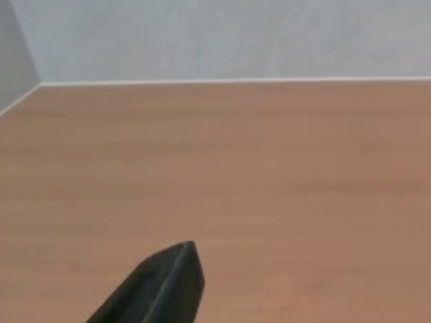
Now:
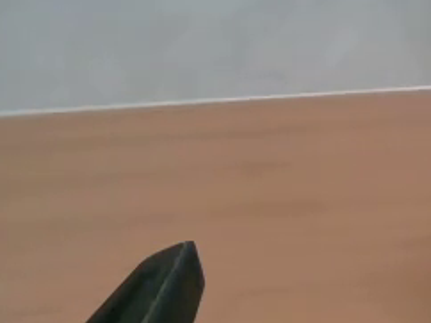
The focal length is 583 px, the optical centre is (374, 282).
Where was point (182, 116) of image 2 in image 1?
[291, 94]
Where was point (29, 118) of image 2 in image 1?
[149, 89]
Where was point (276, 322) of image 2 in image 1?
[365, 301]
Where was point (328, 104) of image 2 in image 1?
out of view
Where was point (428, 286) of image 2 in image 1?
out of view
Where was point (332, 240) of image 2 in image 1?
[429, 224]
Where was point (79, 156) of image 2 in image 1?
[191, 126]
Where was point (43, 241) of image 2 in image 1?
[151, 204]
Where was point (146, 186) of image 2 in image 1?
[251, 158]
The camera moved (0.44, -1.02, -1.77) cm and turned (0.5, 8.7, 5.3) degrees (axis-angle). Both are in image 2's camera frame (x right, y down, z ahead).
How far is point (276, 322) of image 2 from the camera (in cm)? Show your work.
Same point in image 1: (365, 301)
Lens distortion: small
Corrected for the turn = (365, 301) rotated by (-0.5, -8.7, -5.3) degrees = (278, 311)
Shift in y = 311 - 322 = -11 px
Pixels from centre = 311 - 282 = 29 px
Depth = (focal length * move down - pixels from centre * move ahead) / shift = (583 * (-1.02) - 29 * (-1.77)) / (-11) = (-594.66 - (-51.33)) / (-11) = -543.33 / (-11) = 49.4 cm
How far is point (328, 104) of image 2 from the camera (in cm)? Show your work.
Same point in image 1: out of view, so can't triangulate
Estimated depth ~ 86.9 cm
